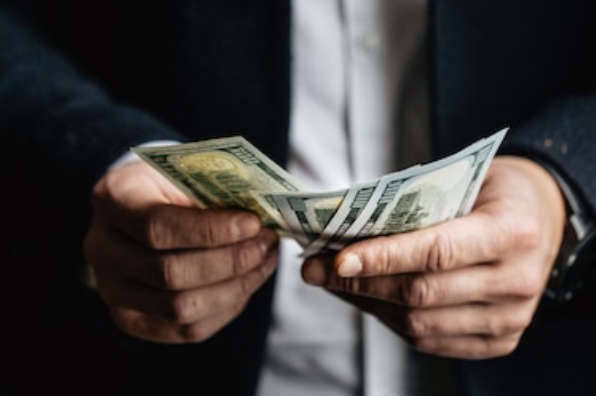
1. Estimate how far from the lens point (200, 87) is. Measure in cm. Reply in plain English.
I'd estimate 65.4 centimetres.
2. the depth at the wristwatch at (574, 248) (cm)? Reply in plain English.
58.8 centimetres from the camera.
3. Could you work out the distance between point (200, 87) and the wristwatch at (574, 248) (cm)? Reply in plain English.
Approximately 19.2 centimetres.
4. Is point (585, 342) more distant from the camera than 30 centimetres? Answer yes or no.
Yes.
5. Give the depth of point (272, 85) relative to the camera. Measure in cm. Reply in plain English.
Close to 63.1 centimetres.
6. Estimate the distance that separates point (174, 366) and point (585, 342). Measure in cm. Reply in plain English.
~19.6 centimetres
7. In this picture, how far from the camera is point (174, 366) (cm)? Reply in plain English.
Roughly 66.2 centimetres.
